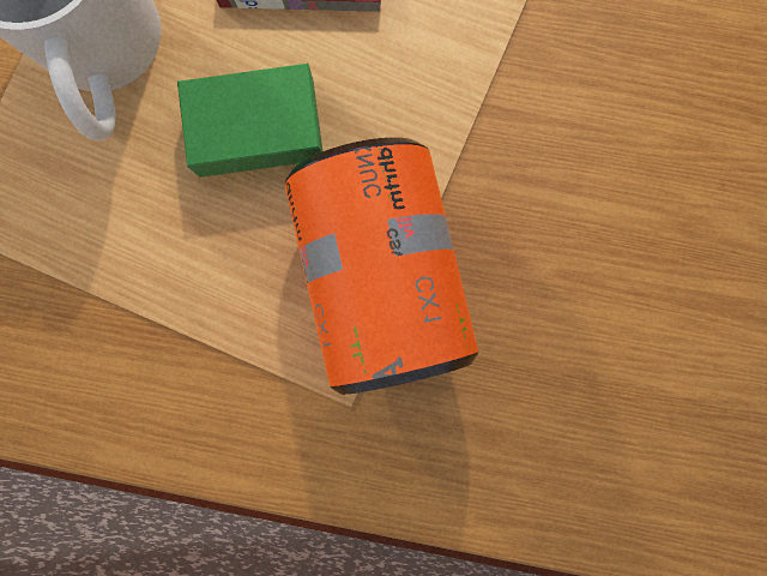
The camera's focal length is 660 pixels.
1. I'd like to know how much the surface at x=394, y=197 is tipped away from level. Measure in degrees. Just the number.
20
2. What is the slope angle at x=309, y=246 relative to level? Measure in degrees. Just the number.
55
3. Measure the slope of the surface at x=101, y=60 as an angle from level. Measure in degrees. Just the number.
88
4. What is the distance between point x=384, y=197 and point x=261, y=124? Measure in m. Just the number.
0.094
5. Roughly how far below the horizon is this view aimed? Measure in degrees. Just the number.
86
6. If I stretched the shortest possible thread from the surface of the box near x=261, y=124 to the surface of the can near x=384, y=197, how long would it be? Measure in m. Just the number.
0.015
